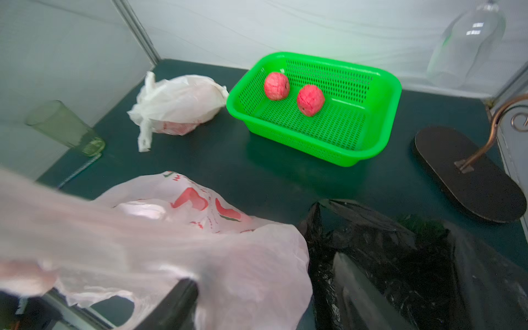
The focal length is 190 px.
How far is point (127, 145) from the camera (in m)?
0.571
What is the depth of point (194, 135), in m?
0.561
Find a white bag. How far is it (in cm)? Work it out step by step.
Position in the image: (180, 102)
Endpoints: (131, 119), (214, 81)
Size in the image = √((214 - 131)² + (119 - 81)²) = 91 px
Physical size ≈ 23.8 cm
Distance = focal length × physical size / size in the image = 190 × 23.8 / 91 = 49.7 cm
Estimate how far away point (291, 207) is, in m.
0.406
